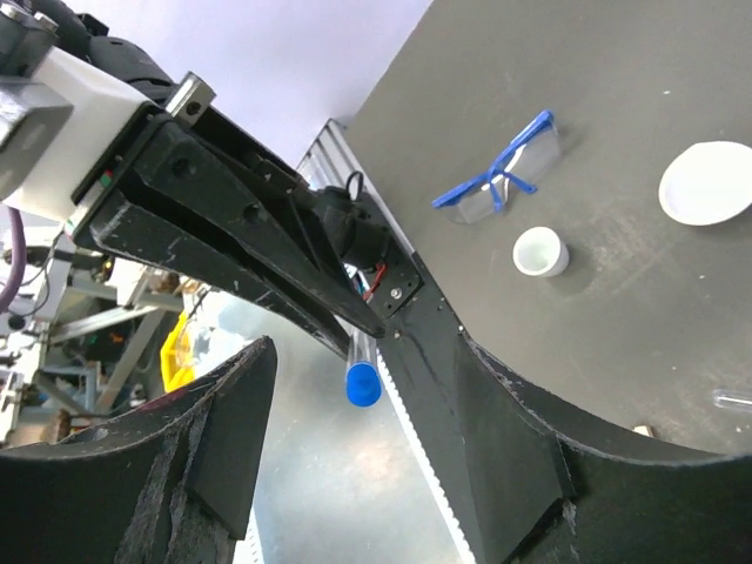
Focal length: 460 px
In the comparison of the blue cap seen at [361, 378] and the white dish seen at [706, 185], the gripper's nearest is the blue cap.
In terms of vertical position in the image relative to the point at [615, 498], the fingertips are further up.
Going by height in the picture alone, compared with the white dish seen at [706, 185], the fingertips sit lower.
